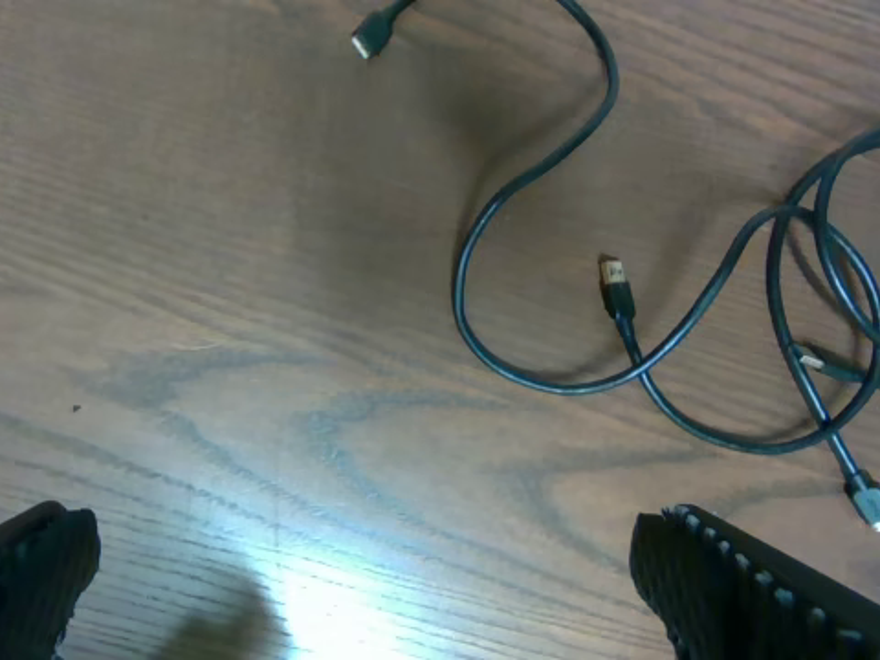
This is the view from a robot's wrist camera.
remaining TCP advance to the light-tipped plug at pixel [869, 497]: 172 mm.
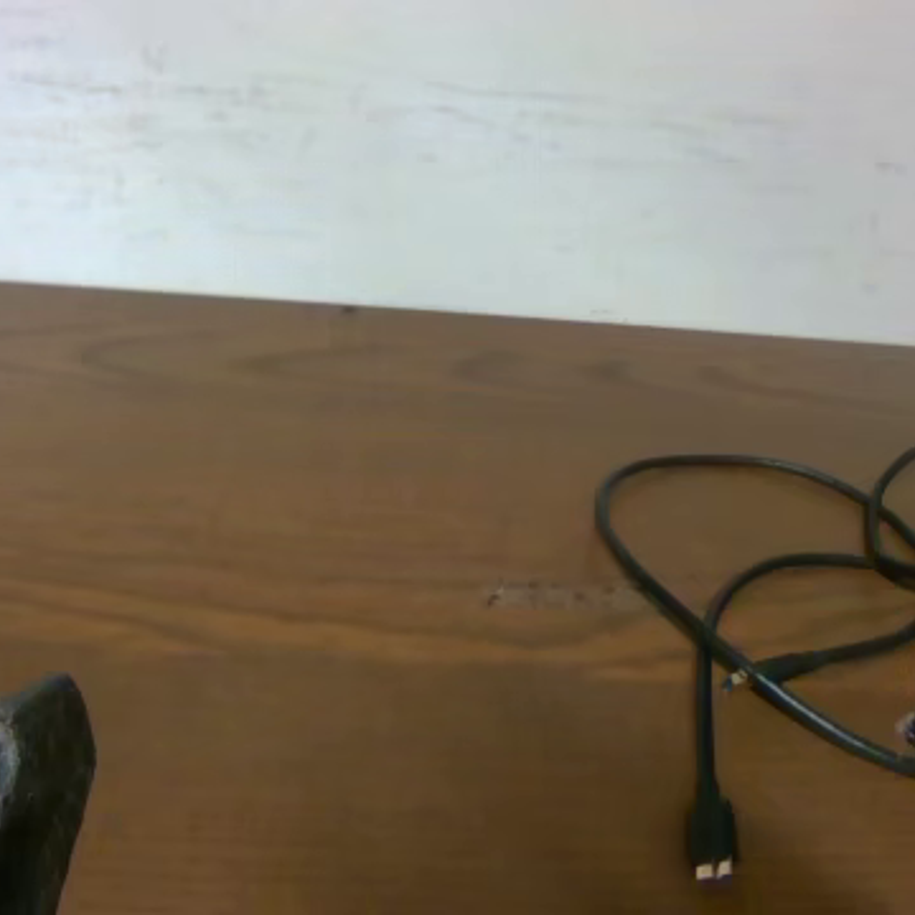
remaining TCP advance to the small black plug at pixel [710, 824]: 124 mm.
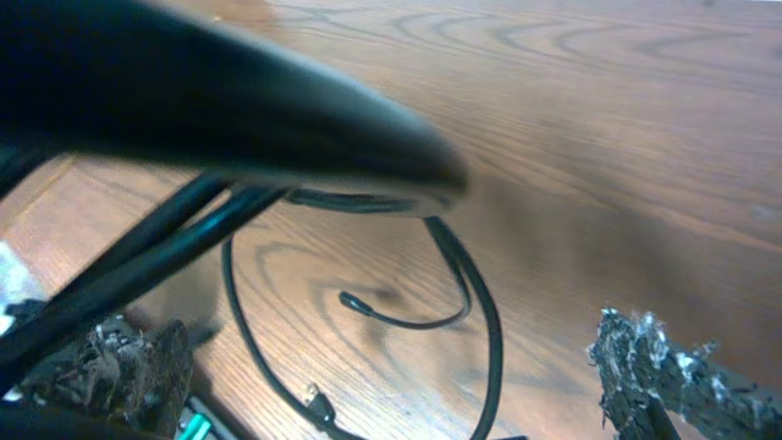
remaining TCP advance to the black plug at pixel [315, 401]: 223 mm.
